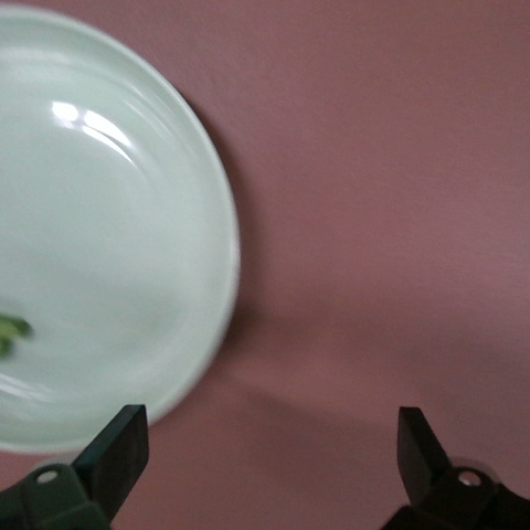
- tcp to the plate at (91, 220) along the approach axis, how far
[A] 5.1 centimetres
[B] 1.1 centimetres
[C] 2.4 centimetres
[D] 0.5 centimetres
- [A]
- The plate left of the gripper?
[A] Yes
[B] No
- [A]
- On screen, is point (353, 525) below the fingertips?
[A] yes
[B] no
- [A]
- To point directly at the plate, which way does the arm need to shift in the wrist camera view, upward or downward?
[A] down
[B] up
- [B]
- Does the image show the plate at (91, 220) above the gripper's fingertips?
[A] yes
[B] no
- [A]
